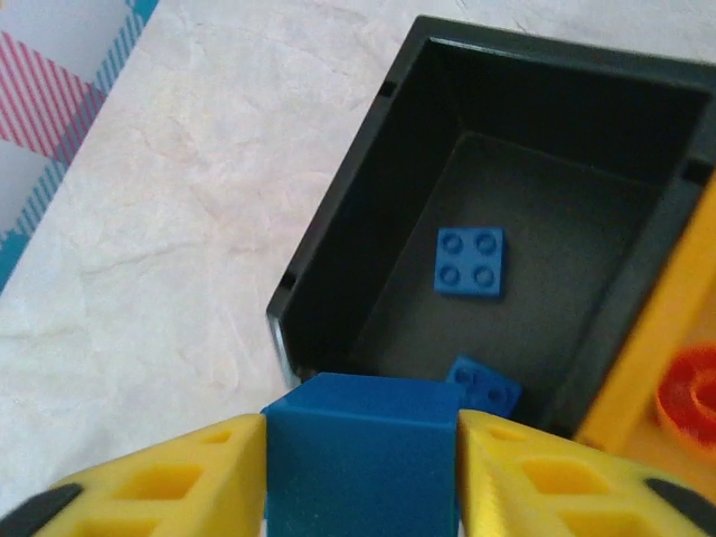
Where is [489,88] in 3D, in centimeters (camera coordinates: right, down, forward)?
(6.0, -7.9, 19.1)

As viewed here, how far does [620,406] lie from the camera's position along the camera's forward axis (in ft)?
0.406

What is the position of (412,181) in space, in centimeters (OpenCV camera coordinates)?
(3.0, -4.4, 22.2)

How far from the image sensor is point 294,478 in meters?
0.086

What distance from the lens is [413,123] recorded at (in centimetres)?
19.8

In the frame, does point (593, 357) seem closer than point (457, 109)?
Yes

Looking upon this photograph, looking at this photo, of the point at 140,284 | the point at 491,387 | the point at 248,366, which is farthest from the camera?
the point at 140,284

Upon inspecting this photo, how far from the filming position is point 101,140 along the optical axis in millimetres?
395

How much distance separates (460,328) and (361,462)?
0.151 meters

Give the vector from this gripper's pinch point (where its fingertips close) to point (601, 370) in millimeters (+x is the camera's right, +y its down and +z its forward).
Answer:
(72, -5, 36)

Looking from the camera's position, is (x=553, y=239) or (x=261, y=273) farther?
(x=261, y=273)

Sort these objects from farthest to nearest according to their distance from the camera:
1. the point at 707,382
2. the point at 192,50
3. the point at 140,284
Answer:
the point at 192,50
the point at 140,284
the point at 707,382

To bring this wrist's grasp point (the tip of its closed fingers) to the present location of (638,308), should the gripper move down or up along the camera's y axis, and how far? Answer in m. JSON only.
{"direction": "up", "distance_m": 0.024}

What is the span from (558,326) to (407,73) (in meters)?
0.133

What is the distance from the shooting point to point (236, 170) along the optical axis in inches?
12.47

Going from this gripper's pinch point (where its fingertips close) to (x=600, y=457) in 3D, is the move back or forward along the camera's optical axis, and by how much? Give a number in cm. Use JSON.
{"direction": "back", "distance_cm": 2.4}

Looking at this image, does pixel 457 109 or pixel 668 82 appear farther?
pixel 457 109

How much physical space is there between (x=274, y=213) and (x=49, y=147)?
31.4cm

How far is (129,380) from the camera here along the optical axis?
0.320 metres

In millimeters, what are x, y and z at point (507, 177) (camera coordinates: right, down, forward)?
(81, -49, 230)

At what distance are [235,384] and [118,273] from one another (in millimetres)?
150

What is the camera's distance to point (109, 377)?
0.330 m

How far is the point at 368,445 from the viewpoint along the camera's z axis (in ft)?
0.273

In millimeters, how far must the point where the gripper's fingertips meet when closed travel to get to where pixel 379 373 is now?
148

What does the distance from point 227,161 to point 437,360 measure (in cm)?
20.9

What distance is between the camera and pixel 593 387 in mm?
128

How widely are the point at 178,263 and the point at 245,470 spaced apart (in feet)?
0.896
